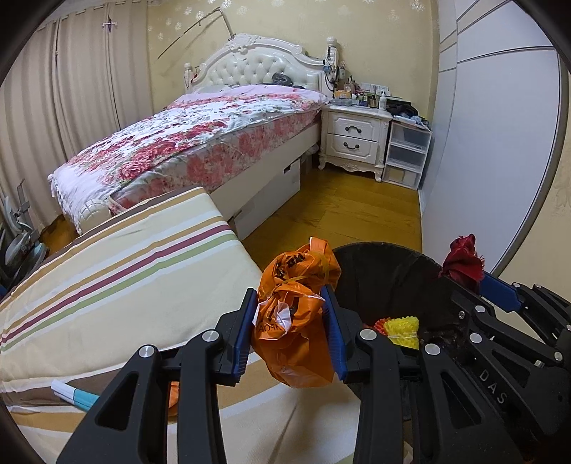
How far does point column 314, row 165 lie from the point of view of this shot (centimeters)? About 177.1 cm.
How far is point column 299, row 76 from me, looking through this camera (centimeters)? It's 158.9 cm away.
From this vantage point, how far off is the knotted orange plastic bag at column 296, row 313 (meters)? 0.093 m, roughly.
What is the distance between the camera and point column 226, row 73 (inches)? 70.5 in, roughly.
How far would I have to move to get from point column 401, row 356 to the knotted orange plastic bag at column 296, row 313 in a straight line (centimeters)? That's roughly 4.9 cm.
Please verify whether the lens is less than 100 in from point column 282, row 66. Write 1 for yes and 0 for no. 1
